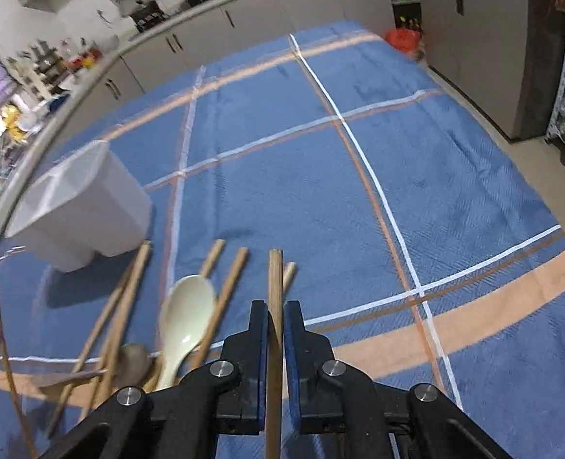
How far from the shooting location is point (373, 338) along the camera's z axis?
0.17 meters

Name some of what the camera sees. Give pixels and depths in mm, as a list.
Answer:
- brownish spoon [130, 365]: 191 mm
- table [373, 197]: 225 mm
- cream spoon [181, 324]: 199 mm

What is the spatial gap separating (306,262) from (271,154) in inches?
5.07

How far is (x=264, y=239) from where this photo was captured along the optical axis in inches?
9.14

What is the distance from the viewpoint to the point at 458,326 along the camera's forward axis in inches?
5.98

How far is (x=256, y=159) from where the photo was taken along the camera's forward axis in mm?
292

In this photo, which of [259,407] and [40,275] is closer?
[259,407]

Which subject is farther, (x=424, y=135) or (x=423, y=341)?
(x=424, y=135)

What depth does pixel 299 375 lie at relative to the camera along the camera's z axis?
2.82 inches

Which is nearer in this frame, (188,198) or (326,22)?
(188,198)

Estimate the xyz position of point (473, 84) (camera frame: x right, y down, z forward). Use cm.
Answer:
(104.0, -78.0, 123.5)

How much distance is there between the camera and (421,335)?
0.516 feet

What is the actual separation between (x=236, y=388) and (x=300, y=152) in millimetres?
241

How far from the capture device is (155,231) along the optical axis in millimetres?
277

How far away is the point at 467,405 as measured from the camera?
0.12 metres

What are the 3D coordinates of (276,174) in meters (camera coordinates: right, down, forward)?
(-0.005, -0.050, 0.271)

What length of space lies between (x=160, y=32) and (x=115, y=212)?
1993 millimetres

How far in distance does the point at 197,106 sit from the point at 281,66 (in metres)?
0.14
